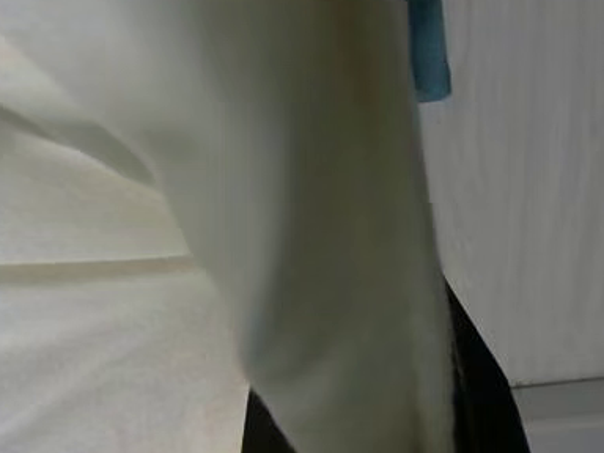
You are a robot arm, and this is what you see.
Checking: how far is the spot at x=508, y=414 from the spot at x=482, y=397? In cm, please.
Somewhere around 0.3cm.
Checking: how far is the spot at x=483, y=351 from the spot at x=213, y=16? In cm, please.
Somewhere around 7.0cm.
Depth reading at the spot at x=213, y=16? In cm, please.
Its depth is about 10.8cm.
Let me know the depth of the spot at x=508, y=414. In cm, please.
Depth: 7.2cm.
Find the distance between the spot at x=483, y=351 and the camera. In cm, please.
Around 7.8cm.
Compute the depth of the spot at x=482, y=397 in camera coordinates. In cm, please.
It's 7.3cm away.
